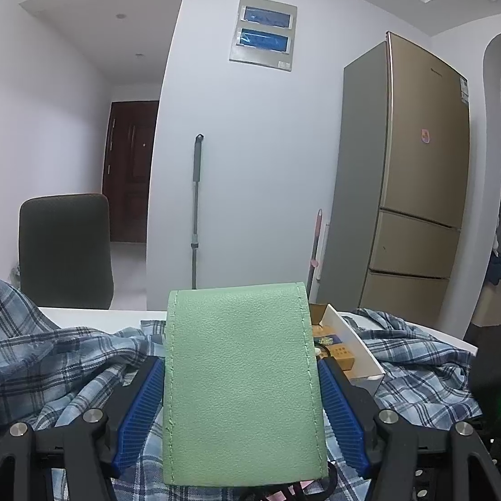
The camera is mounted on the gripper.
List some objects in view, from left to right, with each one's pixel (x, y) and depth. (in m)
dark gray chair: [65, 260]; 0.867 m
brown wooden door: [131, 131]; 3.279 m
small orange box: [345, 360]; 0.341 m
white cardboard box: [366, 373]; 0.314 m
gold refrigerator: [394, 226]; 0.966 m

